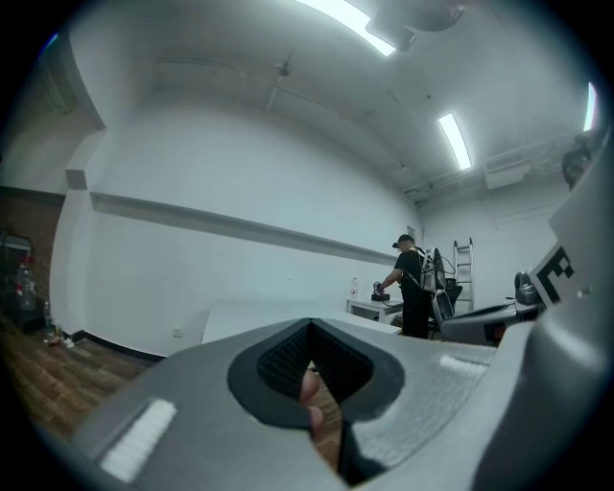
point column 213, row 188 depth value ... 1.11 m
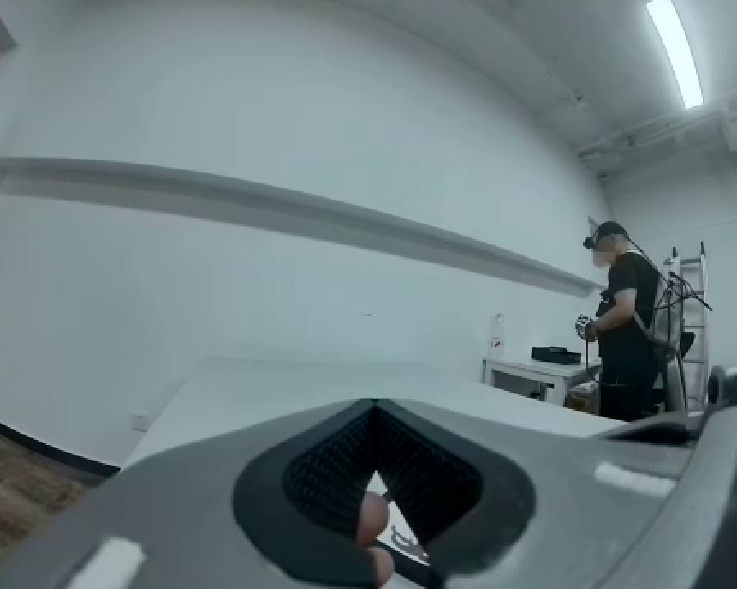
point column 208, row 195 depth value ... 0.94 m
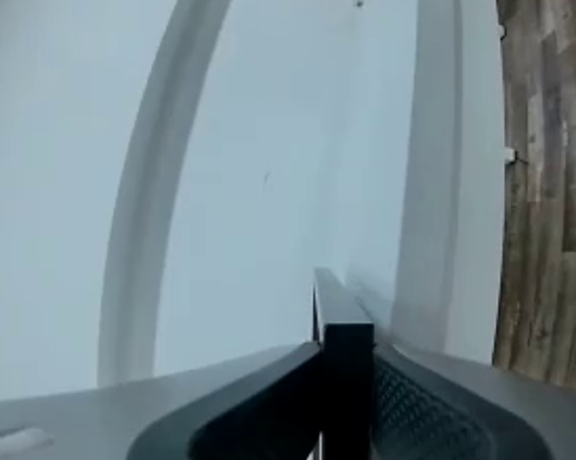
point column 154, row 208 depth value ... 1.20 m
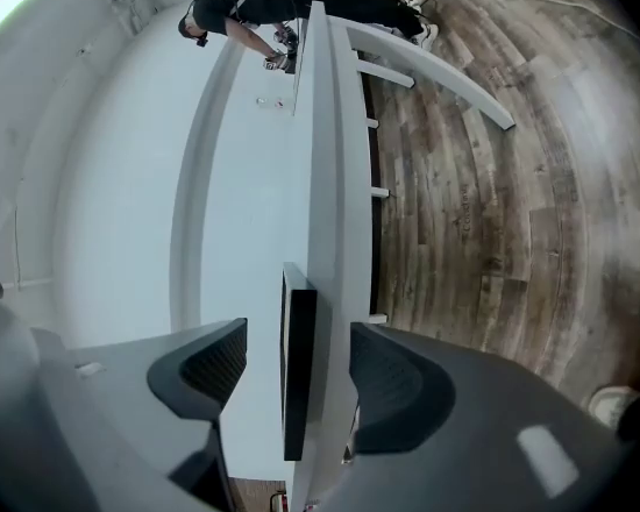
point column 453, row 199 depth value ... 0.77 m
